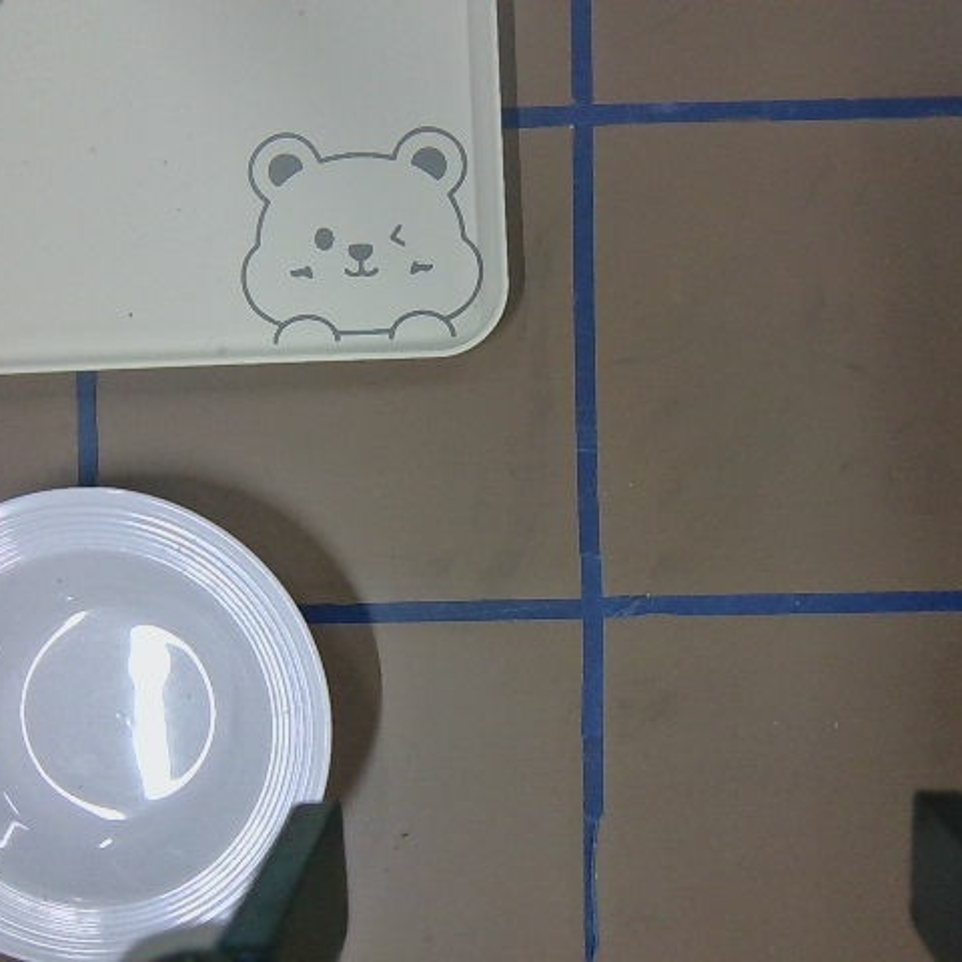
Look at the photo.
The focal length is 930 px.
Q1. Sideways adjustment for the plate at pixel x=101, y=722?
a) 9.1 inches right
b) 9.1 inches left
A1. b

Q2. In the direction the gripper is pointing, how far off is the plate at pixel x=101, y=722?
a) 11.1 inches
b) 21.5 inches
A2. a

